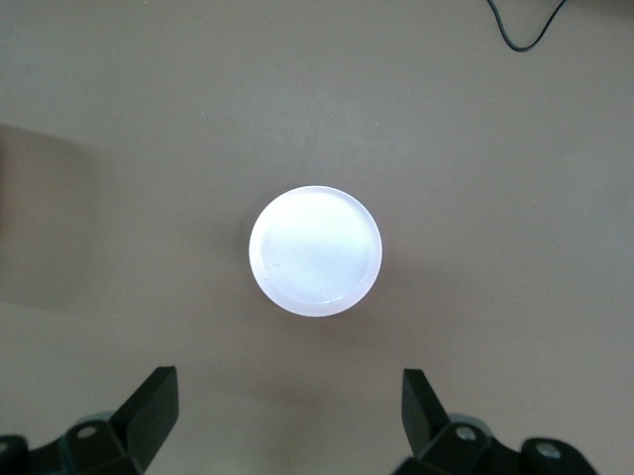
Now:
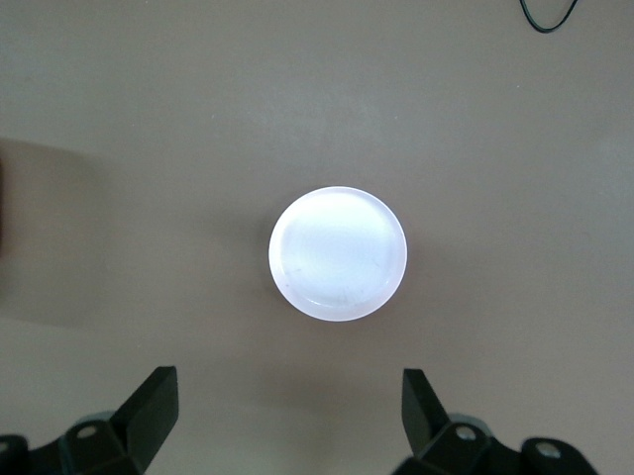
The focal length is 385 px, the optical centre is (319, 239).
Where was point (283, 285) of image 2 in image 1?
[262, 279]
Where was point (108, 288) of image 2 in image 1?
[93, 274]
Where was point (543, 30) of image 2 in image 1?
[518, 49]
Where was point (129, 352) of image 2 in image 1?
[109, 338]
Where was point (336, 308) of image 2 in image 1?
[312, 303]
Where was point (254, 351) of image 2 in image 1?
[231, 343]
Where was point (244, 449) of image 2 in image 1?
[216, 439]
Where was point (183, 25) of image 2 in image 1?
[179, 26]
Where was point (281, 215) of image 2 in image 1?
[263, 211]
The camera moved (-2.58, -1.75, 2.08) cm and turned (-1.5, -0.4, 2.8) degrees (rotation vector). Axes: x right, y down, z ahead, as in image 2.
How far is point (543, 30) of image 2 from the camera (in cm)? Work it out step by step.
Match in image 1: (518, 49)
Lens distortion: small
Without the rotation = (518, 49) rotated by (1.5, 0.4, -2.8) degrees = (514, 26)
Disparity in x = 514 - 543 = -29 px
Pixels from centre = 514 - 319 = 195 px
Depth = (focal length · move right - pixels from centre · move ahead) / disparity = (385 · (-2.58) - 195 · 2.08) / (-29) = (-993.3 - 405.6) / (-29) = -1398.9 / (-29) = 48.2 cm
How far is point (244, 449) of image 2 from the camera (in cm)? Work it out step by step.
Match in image 1: (216, 439)
Lens distortion: small
Without the rotation = (216, 439) rotated by (1.5, 0.4, -2.8) degrees = (230, 431)
Disparity in y = 431 - 449 = -18 px
Pixels from centre = 431 - 239 = 192 px
Depth = (focal length · move down - pixels from centre · move ahead) / disparity = (385 · (-1.75) - 192 · 2.08) / (-18) = (-673.75 - 399.36) / (-18) = -1073.11 / (-18) = 59.6 cm
